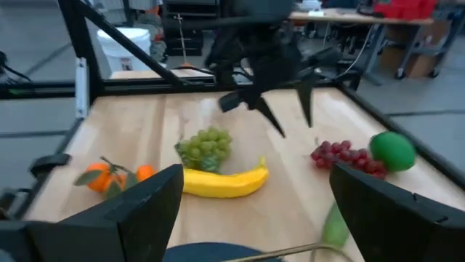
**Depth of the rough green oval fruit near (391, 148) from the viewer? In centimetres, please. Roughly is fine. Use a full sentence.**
The depth of the rough green oval fruit near (391, 148) is 43 cm.

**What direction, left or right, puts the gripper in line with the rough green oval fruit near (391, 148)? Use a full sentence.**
With the gripper as reference, the rough green oval fruit near (391, 148) sits to the right.

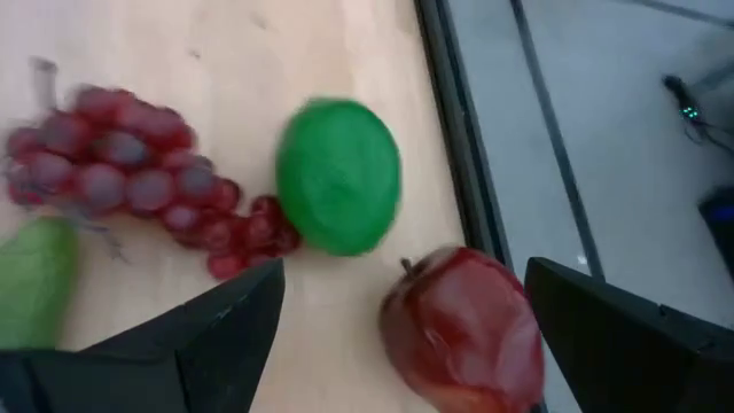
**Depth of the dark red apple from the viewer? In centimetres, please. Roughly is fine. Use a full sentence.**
The depth of the dark red apple is 16 cm.

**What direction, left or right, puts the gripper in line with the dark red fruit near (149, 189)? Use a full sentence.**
With the gripper as reference, the dark red fruit near (149, 189) sits to the left.

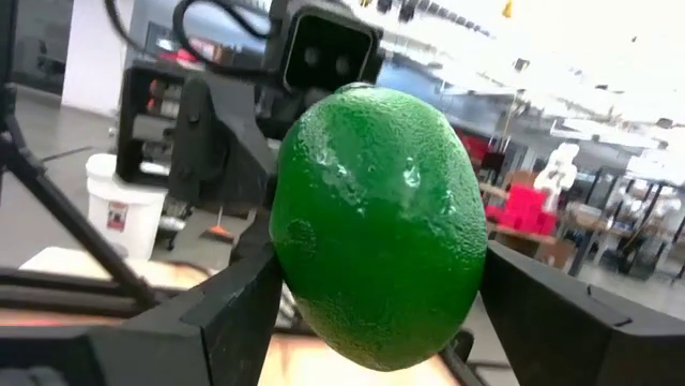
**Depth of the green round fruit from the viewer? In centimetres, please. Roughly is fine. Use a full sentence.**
The depth of the green round fruit is 8 cm.

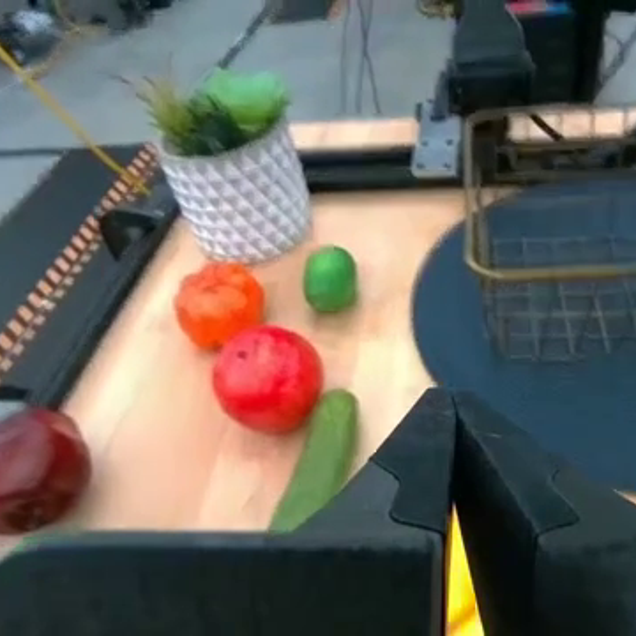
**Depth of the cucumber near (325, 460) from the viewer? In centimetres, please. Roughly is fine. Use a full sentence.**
The depth of the cucumber near (325, 460) is 39 cm.

